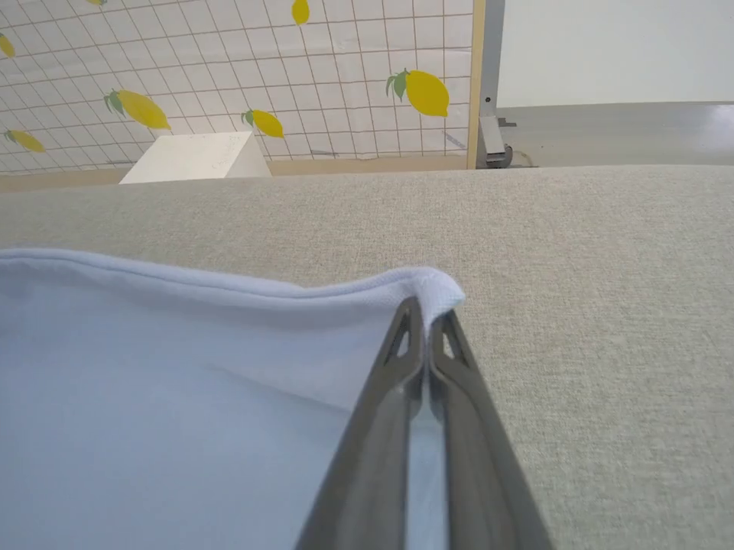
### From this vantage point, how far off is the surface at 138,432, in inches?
7.1

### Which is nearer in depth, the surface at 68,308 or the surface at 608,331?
surface at 608,331

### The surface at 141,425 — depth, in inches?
7.2

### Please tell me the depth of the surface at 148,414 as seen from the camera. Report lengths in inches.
7.3

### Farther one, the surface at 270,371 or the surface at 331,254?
surface at 331,254

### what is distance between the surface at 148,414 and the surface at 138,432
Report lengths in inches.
0.3

